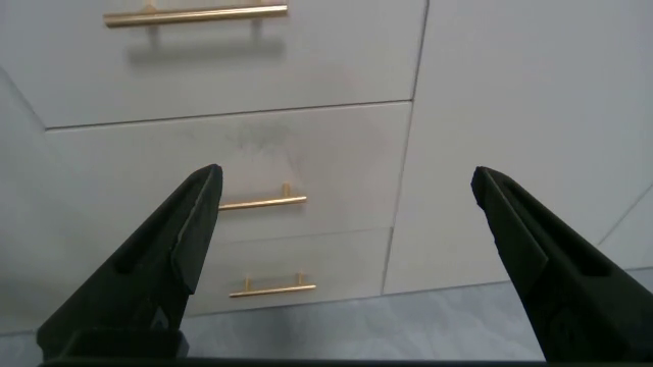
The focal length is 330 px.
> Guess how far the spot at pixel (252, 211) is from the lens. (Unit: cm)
45.3 cm
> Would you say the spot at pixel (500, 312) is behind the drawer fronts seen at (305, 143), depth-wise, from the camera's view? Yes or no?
yes
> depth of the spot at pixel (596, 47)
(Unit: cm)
33.4 cm
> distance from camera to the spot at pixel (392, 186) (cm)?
45.5 cm
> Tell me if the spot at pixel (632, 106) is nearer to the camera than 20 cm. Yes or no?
no
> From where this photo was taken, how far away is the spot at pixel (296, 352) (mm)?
693 mm
